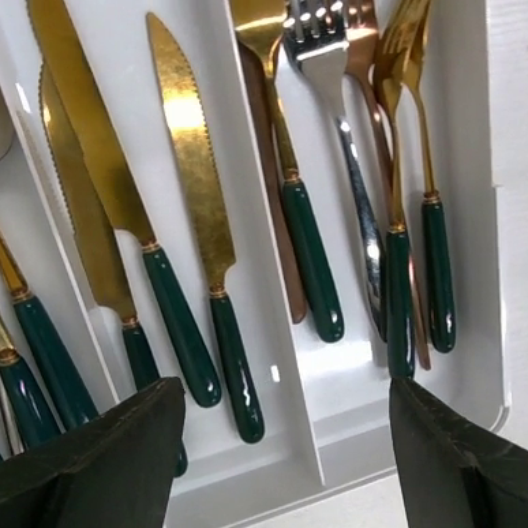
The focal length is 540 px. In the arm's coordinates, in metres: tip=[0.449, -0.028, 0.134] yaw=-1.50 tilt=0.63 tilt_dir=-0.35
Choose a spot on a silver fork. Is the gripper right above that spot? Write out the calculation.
Silver fork: pixel (314, 33)
Spot straight below the gripper: (225, 297)
Gap right in the image ≈ 0.043 m
Gap up in the image ≈ 0.111 m
Image right, in the arm's axes = (cos(yaw), sin(yaw)) = (cos(-1.50), sin(-1.50)) = (0.071, -0.997)
Image up, in the arm's axes = (-sin(yaw), cos(yaw)) = (0.997, 0.071)
Move = gap right × image right + gap up × image up = 0.043 × (0.071, -0.997) + 0.111 × (0.997, 0.071) = (0.114, -0.035) m
Goal = tip + move = (0.449, -0.028) + (0.114, -0.035) = (0.563, -0.063) m
Length of the move = √(0.114² + (-0.035)²) = 0.119 m
Lined up (within 0.02 m)? 0.119 ≥ 0.02, so no
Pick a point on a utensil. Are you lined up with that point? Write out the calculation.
Utensil: pixel (183, 108)
Spot straight below the gripper: (225, 297)
Gap right in the image ≈ -0.013 m
Gap up in the image ≈ 0.081 m
Image right, in the arm's axes = (cos(yaw), sin(yaw)) = (cos(-1.50), sin(-1.50)) = (0.071, -0.997)
Image up, in the arm's axes = (-sin(yaw), cos(yaw)) = (0.997, 0.071)
Move = gap right × image right + gap up × image up = -0.013 × (0.071, -0.997) + 0.081 × (0.997, 0.071) = (0.080, 0.019) m
Goal = tip + move = (0.449, -0.028) + (0.080, 0.019) = (0.529, -0.009) m
Length of the move = √(0.080² + 0.019²) = 0.082 m
Lined up (within 0.02 m)? 0.082 ≥ 0.02, so no
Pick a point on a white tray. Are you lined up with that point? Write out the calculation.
White tray: pixel (322, 392)
Spot straight below the gripper: (225, 297)
Gap right in the image ≈ 0.050 m
Gap up in the image ≈ -0.060 m
Image right, in the arm's axes = (cos(yaw), sin(yaw)) = (cos(-1.50), sin(-1.50)) = (0.071, -0.997)
Image up, in the arm's axes = (-sin(yaw), cos(yaw)) = (0.997, 0.071)
Move = gap right × image right + gap up × image up = 0.050 × (0.071, -0.997) + (-0.060) × (0.997, 0.071) = (-0.056, -0.054) m
Goal = tip + move = (0.449, -0.028) + (-0.056, -0.054) = (0.393, -0.082) m
Length of the move = √((-0.056)² + (-0.054)²) = 0.078 m
Lined up (within 0.02 m)? 0.078 ≥ 0.02, so no
